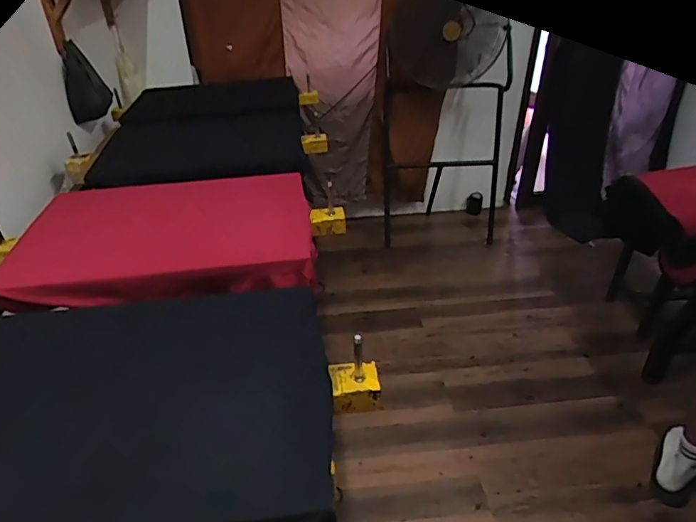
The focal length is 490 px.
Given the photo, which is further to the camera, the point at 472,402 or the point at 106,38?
the point at 106,38

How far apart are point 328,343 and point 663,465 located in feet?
3.909

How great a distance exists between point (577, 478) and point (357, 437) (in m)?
0.668

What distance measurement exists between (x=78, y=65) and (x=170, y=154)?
1.534 ft

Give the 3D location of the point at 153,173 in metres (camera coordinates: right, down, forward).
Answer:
(-0.611, -0.273, 1.534)

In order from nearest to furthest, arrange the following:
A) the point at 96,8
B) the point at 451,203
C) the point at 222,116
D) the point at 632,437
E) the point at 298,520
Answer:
the point at 298,520
the point at 222,116
the point at 632,437
the point at 96,8
the point at 451,203

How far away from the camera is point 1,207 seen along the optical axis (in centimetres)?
162.0

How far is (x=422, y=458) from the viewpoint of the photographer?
1.537 m

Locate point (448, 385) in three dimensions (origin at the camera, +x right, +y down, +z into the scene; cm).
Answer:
(35.4, 43.8, 174.0)

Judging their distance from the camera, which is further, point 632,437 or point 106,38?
point 106,38

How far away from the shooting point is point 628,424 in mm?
1640

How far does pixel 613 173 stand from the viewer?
100.98 inches

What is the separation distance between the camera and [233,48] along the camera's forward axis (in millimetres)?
2019

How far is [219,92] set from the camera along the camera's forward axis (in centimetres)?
140.5

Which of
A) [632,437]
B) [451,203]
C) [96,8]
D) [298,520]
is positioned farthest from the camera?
[451,203]

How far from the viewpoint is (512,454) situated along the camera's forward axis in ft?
5.004

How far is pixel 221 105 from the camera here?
142.3 centimetres

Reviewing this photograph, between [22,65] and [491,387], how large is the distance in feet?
6.174

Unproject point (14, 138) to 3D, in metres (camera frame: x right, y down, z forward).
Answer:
(-1.091, -0.401, 1.595)

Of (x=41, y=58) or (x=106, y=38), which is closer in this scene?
(x=41, y=58)

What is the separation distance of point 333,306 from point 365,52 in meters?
1.056

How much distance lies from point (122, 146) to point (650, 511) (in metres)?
1.876

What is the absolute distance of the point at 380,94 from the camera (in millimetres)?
2041
